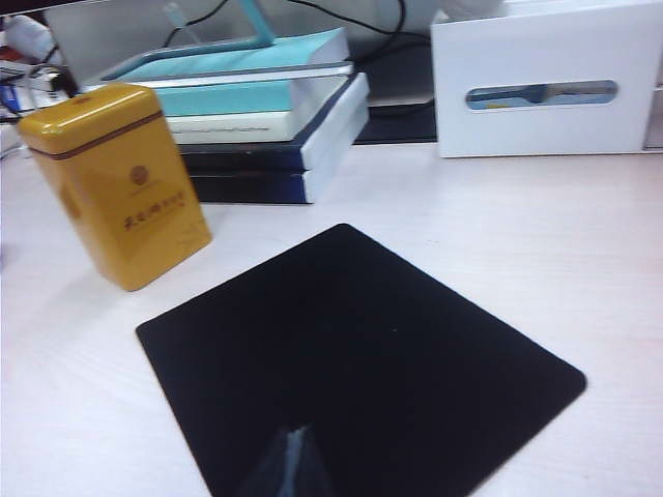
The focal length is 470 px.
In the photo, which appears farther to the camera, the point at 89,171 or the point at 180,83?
the point at 180,83

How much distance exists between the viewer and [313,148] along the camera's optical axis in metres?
0.43

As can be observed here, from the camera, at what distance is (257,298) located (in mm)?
333

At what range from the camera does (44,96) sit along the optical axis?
819mm

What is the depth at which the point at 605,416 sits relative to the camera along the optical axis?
8.75 inches

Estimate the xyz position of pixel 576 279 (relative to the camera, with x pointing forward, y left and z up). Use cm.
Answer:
(30.0, -15.1, -2.0)

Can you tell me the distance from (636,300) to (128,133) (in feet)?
1.13

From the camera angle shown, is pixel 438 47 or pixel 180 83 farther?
pixel 180 83

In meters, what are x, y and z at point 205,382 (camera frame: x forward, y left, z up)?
(0.278, 0.077, -0.080)

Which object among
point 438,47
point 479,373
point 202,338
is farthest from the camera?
point 438,47

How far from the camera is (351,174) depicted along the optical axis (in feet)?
1.55

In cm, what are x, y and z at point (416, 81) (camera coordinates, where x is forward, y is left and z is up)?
(60.5, -10.2, 21.3)

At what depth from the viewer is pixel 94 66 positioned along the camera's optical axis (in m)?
0.76

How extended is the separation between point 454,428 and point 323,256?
0.17 metres

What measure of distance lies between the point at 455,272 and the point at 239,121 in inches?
9.97

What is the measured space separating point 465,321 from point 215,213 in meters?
0.27

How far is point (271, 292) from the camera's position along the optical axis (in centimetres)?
33.6

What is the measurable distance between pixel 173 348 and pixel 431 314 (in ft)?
0.55

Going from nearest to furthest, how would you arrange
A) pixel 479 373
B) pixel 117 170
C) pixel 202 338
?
1. pixel 479 373
2. pixel 202 338
3. pixel 117 170

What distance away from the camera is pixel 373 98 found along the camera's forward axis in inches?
24.99

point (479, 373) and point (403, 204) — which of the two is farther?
point (403, 204)

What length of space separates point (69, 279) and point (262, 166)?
0.624 feet

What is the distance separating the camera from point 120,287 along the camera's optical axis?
14.56 inches
